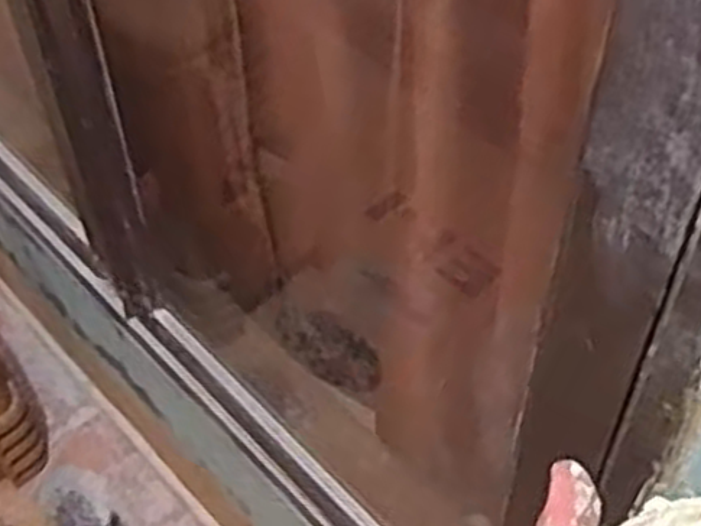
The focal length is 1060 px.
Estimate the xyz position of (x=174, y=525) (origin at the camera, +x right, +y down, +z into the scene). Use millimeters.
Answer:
(-280, 415, 1623)

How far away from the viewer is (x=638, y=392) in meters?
0.632

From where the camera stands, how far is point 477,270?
1.842 m

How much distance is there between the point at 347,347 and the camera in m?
1.808

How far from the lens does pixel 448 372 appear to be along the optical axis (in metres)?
1.858

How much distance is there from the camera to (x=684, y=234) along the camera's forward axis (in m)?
0.541

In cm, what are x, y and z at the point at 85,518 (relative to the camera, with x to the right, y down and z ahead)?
(-42.4, 40.9, 163.5)

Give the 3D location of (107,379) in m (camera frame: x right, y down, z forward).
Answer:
(-0.387, 0.186, 1.650)

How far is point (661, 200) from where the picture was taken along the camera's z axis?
1.778 ft

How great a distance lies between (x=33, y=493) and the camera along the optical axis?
1655 millimetres

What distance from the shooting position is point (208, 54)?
4.204ft

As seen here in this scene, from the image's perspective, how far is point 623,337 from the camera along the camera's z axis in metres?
0.625
